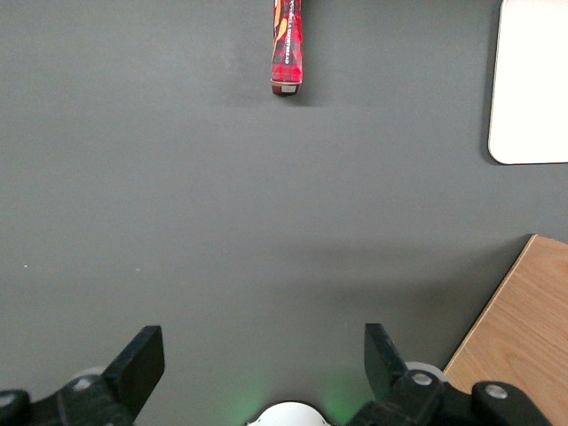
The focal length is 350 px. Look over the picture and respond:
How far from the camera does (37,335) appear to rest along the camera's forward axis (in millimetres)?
640

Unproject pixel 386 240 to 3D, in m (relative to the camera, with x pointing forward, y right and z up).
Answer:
(0.593, 0.172, -0.040)

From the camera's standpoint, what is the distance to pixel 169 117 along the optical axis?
21.72 inches

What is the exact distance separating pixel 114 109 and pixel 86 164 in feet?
0.343

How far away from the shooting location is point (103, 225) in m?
0.592

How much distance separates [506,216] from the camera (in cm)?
58.2

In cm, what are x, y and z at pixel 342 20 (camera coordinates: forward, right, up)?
(52.1, 8.5, 30.0)

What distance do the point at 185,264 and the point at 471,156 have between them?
1.699 feet

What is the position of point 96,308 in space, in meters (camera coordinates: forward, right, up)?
(0.626, -0.348, -0.166)

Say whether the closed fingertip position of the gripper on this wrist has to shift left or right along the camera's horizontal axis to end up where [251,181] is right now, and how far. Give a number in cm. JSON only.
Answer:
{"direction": "left", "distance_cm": 4.6}

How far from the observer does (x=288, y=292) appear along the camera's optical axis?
61.5 cm

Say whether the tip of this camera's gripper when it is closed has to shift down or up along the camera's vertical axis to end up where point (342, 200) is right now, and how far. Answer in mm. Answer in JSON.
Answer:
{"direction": "up", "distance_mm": 82}

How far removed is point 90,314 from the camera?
0.629 meters

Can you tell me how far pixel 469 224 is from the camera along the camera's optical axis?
1.922 feet

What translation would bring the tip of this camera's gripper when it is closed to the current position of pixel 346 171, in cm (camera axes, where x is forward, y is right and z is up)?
(40.5, 11.1, 12.8)

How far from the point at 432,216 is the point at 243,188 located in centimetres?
32.4

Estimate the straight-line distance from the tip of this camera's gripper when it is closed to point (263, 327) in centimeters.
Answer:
49.1

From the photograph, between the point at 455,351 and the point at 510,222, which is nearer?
the point at 510,222

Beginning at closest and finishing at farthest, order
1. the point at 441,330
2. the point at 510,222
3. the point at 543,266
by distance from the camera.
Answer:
the point at 543,266
the point at 510,222
the point at 441,330

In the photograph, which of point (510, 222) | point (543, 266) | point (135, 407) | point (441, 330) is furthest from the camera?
point (441, 330)

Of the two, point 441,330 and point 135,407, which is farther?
point 441,330

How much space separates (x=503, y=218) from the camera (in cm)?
58.4

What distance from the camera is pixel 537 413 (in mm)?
88

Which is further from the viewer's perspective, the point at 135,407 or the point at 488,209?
the point at 488,209

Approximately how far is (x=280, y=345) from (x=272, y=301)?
9.1 centimetres

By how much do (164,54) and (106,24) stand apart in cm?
9.6

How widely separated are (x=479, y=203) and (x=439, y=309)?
0.657ft
